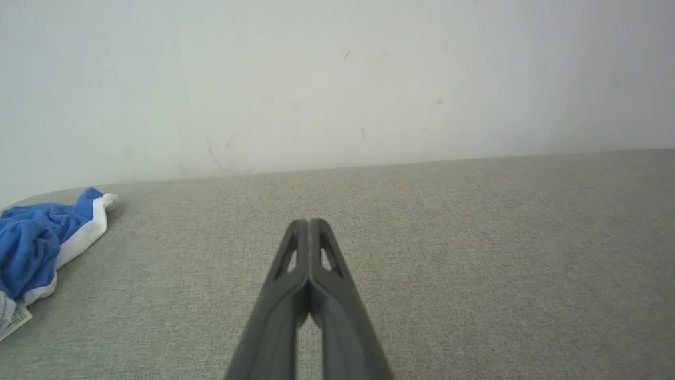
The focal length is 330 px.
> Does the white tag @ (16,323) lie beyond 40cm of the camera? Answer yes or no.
no
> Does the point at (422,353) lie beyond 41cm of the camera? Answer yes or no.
no
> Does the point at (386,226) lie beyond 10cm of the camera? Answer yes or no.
yes
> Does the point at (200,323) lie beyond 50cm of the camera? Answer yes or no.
no
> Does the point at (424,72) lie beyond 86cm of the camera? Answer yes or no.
no
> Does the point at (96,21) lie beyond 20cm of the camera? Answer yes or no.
yes
